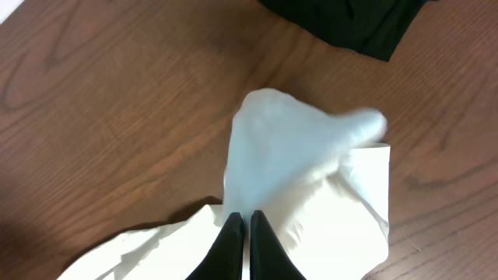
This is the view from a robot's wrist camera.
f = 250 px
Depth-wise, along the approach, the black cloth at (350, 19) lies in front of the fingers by 0.233 meters.
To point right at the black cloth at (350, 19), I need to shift 0.112 meters right and 0.076 meters up.
